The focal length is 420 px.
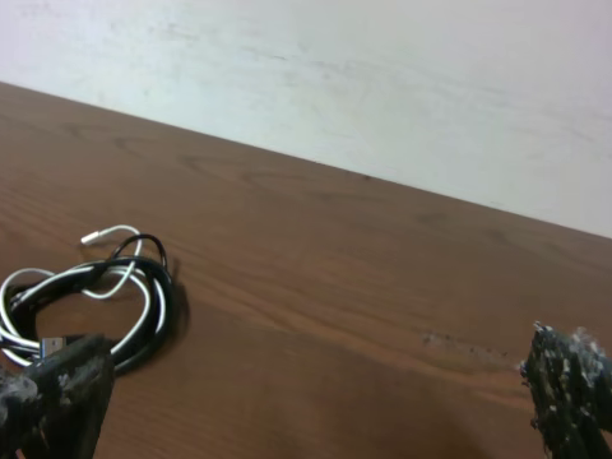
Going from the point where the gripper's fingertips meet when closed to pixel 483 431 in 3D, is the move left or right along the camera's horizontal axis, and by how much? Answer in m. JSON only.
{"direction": "right", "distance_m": 0.121}

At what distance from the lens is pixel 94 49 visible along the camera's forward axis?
0.658 metres

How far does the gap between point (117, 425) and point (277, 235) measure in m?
0.244

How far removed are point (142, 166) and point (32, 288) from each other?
10.30 inches

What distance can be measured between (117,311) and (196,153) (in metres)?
0.327

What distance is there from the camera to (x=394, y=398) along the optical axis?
0.294 m

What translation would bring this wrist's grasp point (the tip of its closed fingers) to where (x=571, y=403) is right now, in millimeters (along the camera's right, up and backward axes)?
(51, 0, 16)

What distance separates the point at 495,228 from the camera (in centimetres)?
53.7

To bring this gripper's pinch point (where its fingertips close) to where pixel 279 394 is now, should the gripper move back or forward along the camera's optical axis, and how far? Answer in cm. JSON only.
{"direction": "forward", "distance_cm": 19.0}

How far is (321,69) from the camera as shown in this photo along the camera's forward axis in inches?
22.44

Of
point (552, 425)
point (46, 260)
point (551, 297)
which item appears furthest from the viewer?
point (551, 297)

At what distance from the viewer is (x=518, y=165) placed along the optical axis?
553 millimetres

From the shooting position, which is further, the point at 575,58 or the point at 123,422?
the point at 575,58

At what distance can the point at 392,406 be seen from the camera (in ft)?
0.947

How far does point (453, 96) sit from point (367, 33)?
5.42 inches

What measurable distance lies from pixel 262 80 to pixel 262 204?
8.32 inches

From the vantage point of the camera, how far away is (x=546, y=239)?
53.3cm

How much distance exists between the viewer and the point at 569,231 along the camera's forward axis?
0.561 meters

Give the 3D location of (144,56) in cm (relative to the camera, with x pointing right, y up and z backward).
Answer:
(-24.9, 26.7, -63.8)

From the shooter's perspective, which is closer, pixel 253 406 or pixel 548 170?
pixel 253 406

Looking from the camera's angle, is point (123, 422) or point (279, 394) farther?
point (279, 394)

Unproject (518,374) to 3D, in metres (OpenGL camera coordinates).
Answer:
(0.171, -0.116, -0.329)

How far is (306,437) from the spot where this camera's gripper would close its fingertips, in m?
0.192

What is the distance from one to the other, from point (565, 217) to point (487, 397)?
1.227ft

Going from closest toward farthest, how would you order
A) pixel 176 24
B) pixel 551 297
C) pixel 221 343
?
pixel 221 343
pixel 551 297
pixel 176 24

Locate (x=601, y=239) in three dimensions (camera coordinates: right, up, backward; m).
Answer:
(0.404, -0.013, -0.556)

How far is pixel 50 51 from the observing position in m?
0.684
